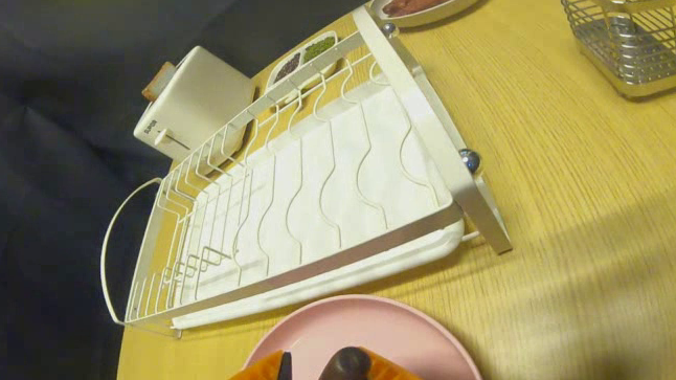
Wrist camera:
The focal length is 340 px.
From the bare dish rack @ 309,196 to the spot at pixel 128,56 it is 67.4 centimeters.
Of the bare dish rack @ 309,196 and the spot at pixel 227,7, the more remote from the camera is the spot at pixel 227,7.
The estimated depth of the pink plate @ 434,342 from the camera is 17.3 centimeters.
